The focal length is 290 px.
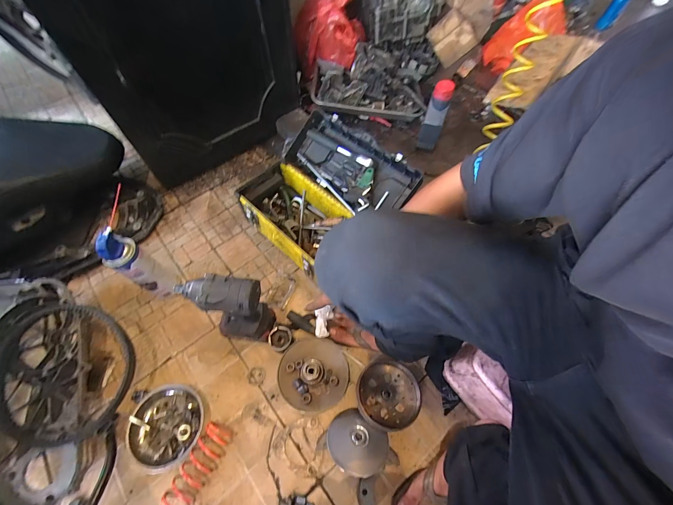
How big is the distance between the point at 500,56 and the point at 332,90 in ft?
2.484

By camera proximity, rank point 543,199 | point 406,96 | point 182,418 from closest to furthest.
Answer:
1. point 543,199
2. point 182,418
3. point 406,96

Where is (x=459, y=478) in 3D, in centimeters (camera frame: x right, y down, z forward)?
(18.4, 33.7, 43.2)

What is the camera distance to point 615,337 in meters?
0.307

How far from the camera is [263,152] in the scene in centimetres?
98.9

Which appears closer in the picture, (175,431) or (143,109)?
(175,431)

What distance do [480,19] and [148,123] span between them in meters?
1.133

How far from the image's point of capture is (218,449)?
0.579m

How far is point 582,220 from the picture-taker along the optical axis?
270 mm

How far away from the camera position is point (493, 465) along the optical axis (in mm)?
452

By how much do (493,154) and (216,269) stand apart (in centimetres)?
68.9

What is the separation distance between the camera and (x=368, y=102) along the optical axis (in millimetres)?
1037

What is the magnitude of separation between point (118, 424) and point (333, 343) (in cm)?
48.2

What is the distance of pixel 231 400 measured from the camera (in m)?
0.629

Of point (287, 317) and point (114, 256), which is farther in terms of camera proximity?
point (287, 317)

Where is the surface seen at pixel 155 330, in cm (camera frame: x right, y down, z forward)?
(-44.4, 19.1, 70.7)

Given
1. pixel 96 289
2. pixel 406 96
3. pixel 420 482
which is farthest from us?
pixel 406 96

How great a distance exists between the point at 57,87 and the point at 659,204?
173.5cm

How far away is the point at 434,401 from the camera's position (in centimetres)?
63.1

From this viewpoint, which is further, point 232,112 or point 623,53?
point 232,112

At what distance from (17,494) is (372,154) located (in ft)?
3.265

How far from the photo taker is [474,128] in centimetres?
105.8

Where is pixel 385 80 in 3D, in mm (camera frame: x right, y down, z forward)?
(170, -599, 1003)
